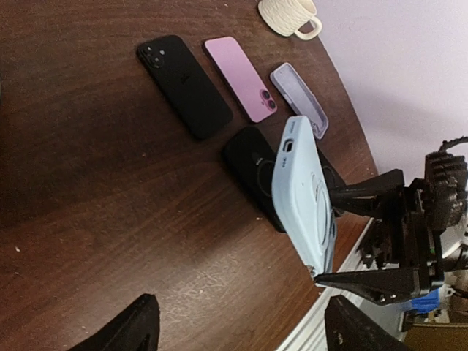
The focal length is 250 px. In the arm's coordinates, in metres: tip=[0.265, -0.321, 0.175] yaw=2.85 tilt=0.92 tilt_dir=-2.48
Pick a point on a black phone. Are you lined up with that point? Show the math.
Black phone: pixel (183, 84)
Going straight down, the gripper lands at: (142, 273)
Error right in the image ≈ 0.022 m
Error up in the image ≈ 0.220 m
Image right, in the arm's axes = (cos(yaw), sin(yaw)) = (cos(2.85), sin(2.85)) = (-0.958, 0.287)
Image up, in the arm's axes = (-sin(yaw), cos(yaw)) = (-0.287, -0.958)
Move = error right × image right + error up × image up = 0.022 × (-0.958, 0.287) + 0.220 × (-0.287, -0.958) = (-0.084, -0.204) m
Target = tip + move = (0.265, -0.321) + (-0.084, -0.204) = (0.181, -0.525) m
Length of the move = √((-0.084)² + (-0.204)²) = 0.221 m
Lined up (within 0.02 m)? 0.221 ≥ 0.02, so no
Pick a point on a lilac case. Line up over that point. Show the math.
Lilac case: pixel (298, 99)
Going straight down, the gripper lands at: (142, 273)
Error right in the image ≈ 0.245 m
Error up in the image ≈ 0.296 m
Image right, in the arm's axes = (cos(yaw), sin(yaw)) = (cos(2.85), sin(2.85)) = (-0.958, 0.287)
Image up, in the arm's axes = (-sin(yaw), cos(yaw)) = (-0.287, -0.958)
Move = error right × image right + error up × image up = 0.245 × (-0.958, 0.287) + 0.296 × (-0.287, -0.958) = (-0.320, -0.213) m
Target = tip + move = (0.265, -0.321) + (-0.320, -0.213) = (-0.055, -0.534) m
Length of the move = √((-0.320)² + (-0.213)²) = 0.384 m
Already lined up (within 0.02 m)? 0.384 ≥ 0.02, so no
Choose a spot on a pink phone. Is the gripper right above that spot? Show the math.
Pink phone: pixel (240, 77)
Going straight down, the gripper lands at: (142, 273)
Error right in the image ≈ 0.108 m
Error up in the image ≈ 0.274 m
Image right, in the arm's axes = (cos(yaw), sin(yaw)) = (cos(2.85), sin(2.85)) = (-0.958, 0.287)
Image up, in the arm's axes = (-sin(yaw), cos(yaw)) = (-0.287, -0.958)
Move = error right × image right + error up × image up = 0.108 × (-0.958, 0.287) + 0.274 × (-0.287, -0.958) = (-0.182, -0.231) m
Target = tip + move = (0.265, -0.321) + (-0.182, -0.231) = (0.083, -0.552) m
Length of the move = √((-0.182)² + (-0.231)²) = 0.294 m
Lined up (within 0.02 m)? 0.294 ≥ 0.02, so no
